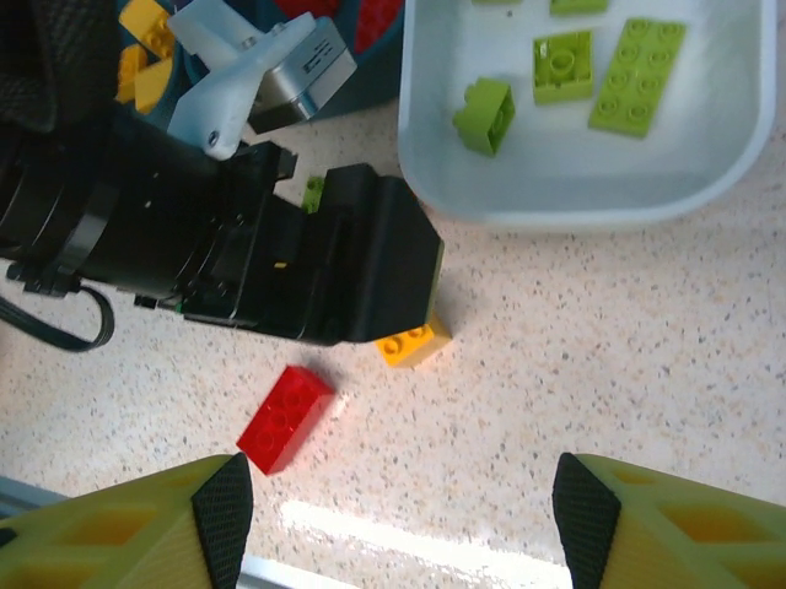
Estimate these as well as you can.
Question: Where would the light green lego at column 645, row 55 land, top or bottom, once the image is given a quarter-turn counterclockwise?
Answer: Top.

Question: To guard the green brick at column 484, row 122 against a sideways collision with the red lego at column 299, row 399, on which side of the green brick at column 484, row 122 should a bumper go, right or left?
Answer: Left.

Question: Assuming grippers parked at each side edge of the image and the closer one picks things up, will the left gripper pick up the light green lego at column 645, row 55?
Answer: No.

Question: Cutting the photo along a vertical line between the red lego at column 299, row 399 and the green brick at column 484, row 122, which half, left or right, would the green brick at column 484, row 122 end up in?
Answer: Right.

Question: Rotating the picture 90 degrees counterclockwise, which would sit farther left, the green brick at column 484, row 122 or the red lego at column 299, row 399?
Answer: The green brick.

